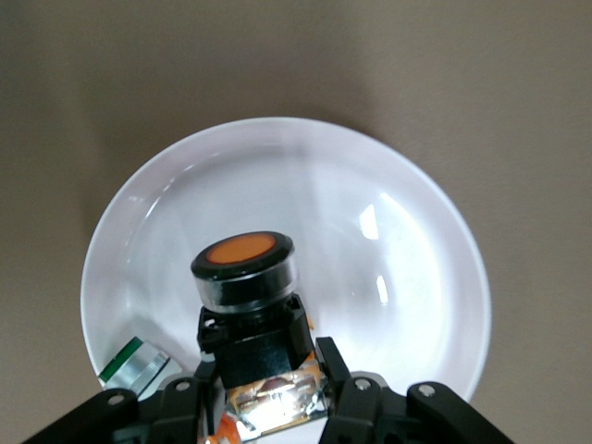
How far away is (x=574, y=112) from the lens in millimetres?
155

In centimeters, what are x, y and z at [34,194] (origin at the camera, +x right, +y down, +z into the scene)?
(-12.9, -1.4, 17.3)

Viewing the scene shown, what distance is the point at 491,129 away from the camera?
15.8cm

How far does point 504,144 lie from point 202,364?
15.7 centimetres

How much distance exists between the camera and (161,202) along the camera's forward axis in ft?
0.544

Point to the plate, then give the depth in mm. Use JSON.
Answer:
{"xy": [416, 277], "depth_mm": 167}

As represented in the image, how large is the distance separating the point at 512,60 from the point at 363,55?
64 millimetres

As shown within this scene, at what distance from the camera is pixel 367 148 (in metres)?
0.148

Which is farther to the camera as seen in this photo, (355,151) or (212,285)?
(355,151)

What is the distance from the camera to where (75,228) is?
0.176 metres

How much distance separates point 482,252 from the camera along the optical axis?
16.9 cm

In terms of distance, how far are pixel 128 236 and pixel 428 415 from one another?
0.467 ft

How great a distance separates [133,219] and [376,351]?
0.132m

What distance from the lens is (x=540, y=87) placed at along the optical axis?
0.154 meters

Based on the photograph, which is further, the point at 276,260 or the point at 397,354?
the point at 397,354

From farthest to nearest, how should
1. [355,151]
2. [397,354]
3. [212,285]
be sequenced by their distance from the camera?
[397,354]
[355,151]
[212,285]

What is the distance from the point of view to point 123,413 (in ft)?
0.338

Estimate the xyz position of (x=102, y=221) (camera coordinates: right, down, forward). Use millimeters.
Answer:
(-85, -1, 155)
